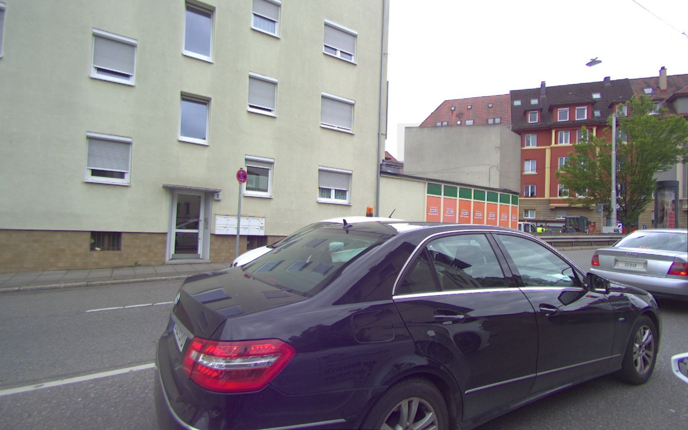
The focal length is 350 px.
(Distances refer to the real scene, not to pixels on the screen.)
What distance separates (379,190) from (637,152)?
20.6 meters

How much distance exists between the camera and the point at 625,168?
87.7 feet

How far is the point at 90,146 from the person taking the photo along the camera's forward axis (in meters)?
10.2

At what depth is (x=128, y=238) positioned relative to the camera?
10671mm

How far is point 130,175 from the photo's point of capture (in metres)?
10.7

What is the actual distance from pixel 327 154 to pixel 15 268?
1011 cm

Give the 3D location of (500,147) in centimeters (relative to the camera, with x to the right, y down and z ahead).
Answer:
(2121, -930, 4879)

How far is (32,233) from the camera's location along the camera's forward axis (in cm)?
946

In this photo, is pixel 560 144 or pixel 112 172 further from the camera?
pixel 560 144

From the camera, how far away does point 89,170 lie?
1032 centimetres

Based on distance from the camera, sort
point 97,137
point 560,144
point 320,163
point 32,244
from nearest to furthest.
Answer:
point 32,244
point 97,137
point 320,163
point 560,144

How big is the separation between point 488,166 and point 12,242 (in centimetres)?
5572

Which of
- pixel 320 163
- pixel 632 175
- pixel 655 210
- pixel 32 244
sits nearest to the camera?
pixel 32 244

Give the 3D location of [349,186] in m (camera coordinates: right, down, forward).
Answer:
(0.13, -1.29, 15.01)

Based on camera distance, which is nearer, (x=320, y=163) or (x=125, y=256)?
(x=125, y=256)

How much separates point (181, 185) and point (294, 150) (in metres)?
4.31

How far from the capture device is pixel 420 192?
17292 mm

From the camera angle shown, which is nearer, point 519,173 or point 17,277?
point 17,277

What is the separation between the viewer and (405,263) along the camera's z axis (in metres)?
3.62

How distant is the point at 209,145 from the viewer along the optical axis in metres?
11.9

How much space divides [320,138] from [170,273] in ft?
24.9

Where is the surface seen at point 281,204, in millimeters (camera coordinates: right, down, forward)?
(-2440, -491, 13308)

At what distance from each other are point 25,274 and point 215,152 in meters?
5.91
